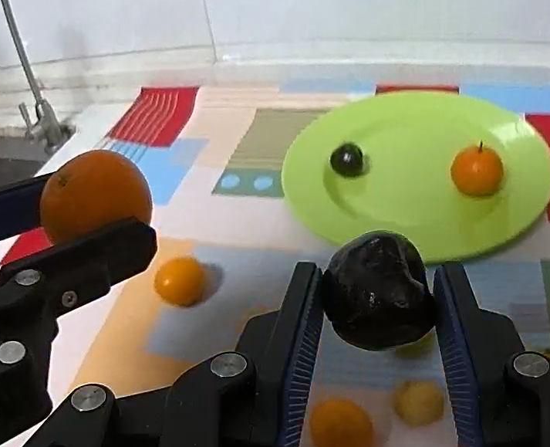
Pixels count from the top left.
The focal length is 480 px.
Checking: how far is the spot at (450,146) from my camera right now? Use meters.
0.387
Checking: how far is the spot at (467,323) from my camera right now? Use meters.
0.088
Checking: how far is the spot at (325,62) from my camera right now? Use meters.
0.474
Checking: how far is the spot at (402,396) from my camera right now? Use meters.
0.226
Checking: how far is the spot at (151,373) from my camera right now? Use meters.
0.289
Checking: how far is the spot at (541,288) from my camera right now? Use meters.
0.272
